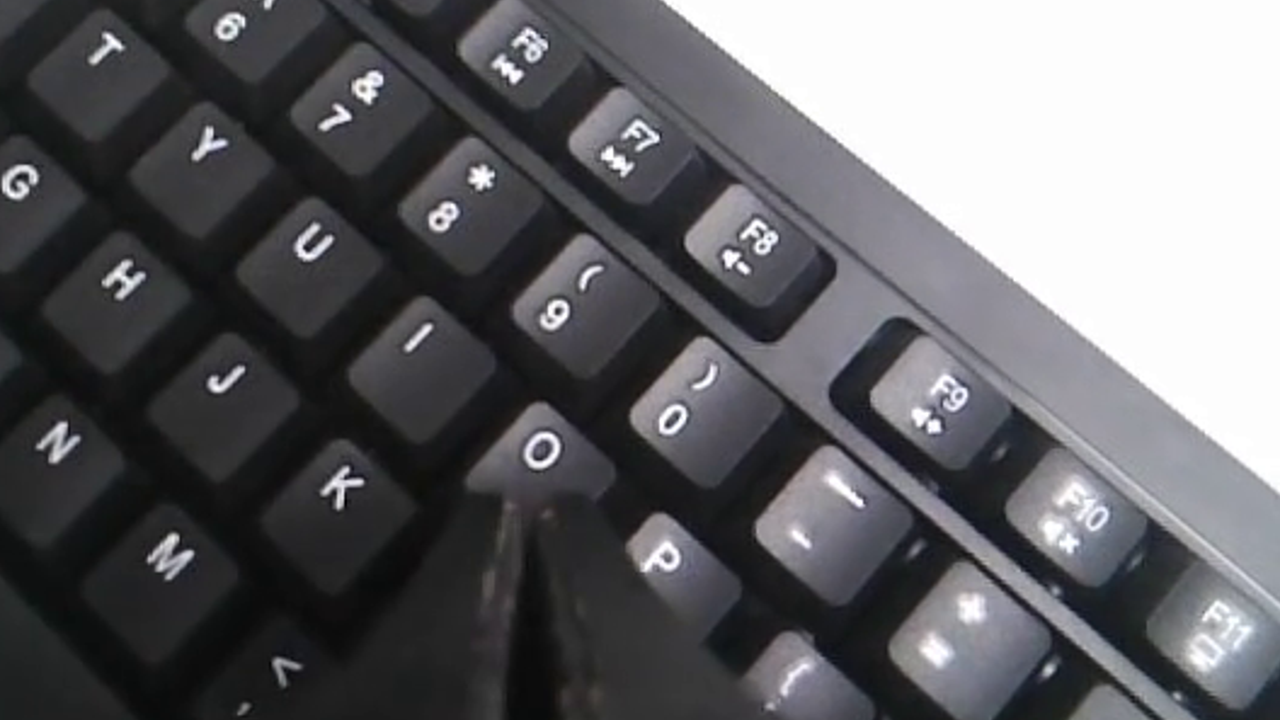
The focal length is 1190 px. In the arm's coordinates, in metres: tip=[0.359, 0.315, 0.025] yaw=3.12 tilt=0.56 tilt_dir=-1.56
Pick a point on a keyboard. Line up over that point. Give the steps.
Keyboard: at (231, 195)
Spot straight below the gripper: (520, 634)
Error right in the image ≈ -0.037 m
Error up in the image ≈ 0.052 m
Image right, in the arm's axes = (cos(yaw), sin(yaw)) = (cos(3.12), sin(3.12)) = (-1.000, 0.022)
Image up, in the arm's axes = (-sin(yaw), cos(yaw)) = (-0.022, -1.000)
Move = error right × image right + error up × image up = -0.037 × (-1.000, 0.022) + 0.052 × (-0.022, -1.000) = (0.036, -0.053) m
Goal = tip + move = (0.359, 0.315) + (0.036, -0.053) = (0.395, 0.262) m
Distance to move = √(0.036² + (-0.053)²) = 0.064 m
Lined up before the move (within 0.02 m)? 0.064 ≥ 0.02, so no
